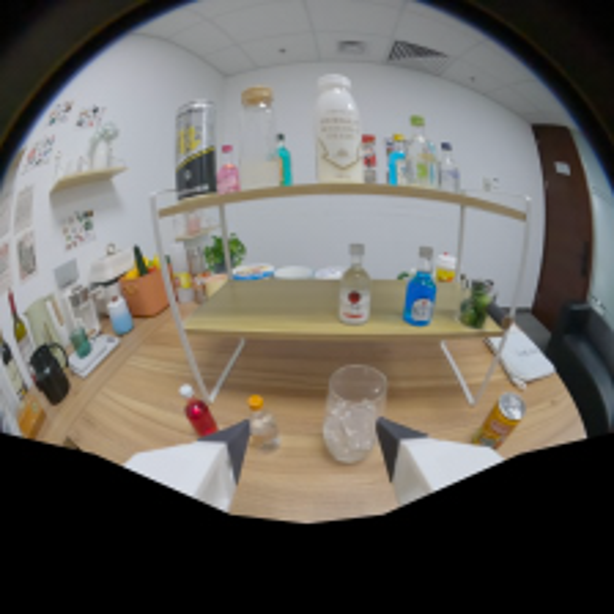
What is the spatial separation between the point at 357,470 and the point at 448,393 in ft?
0.737

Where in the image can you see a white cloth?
[524,357]

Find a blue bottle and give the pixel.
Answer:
(420, 291)

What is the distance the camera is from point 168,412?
1.149 ft

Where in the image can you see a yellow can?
(500, 420)

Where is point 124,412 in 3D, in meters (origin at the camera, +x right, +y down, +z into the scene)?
(-0.357, 0.204, 0.329)

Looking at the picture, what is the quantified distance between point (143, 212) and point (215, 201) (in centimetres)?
115.0

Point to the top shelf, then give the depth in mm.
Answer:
[344, 193], 214 mm

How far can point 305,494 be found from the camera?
0.761 feet

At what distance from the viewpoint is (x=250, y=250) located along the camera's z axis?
84.43 inches

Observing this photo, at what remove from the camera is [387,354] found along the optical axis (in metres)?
0.489

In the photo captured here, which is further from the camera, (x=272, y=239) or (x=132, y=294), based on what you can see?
(x=272, y=239)

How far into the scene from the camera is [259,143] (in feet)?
0.704

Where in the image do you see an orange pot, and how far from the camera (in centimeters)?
[143,289], 64.5 centimeters

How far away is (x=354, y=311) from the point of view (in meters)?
0.286

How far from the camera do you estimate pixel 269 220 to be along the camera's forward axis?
6.574 ft

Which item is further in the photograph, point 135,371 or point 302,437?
point 135,371

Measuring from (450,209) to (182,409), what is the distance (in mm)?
2329

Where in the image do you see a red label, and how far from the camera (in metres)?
(354, 289), 0.275 metres

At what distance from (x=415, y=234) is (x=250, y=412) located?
6.706 feet

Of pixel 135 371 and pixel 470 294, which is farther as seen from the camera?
pixel 135 371

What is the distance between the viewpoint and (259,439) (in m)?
0.281

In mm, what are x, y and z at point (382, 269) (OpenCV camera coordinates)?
(686, -353, 2095)
